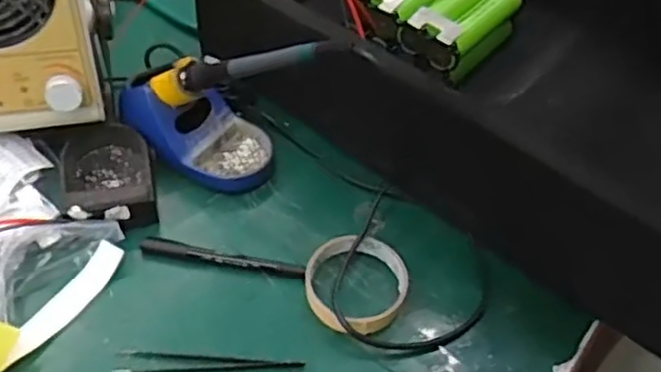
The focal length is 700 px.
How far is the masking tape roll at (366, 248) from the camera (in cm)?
56.1
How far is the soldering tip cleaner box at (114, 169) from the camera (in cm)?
60.9
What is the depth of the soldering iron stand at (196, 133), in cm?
63.3
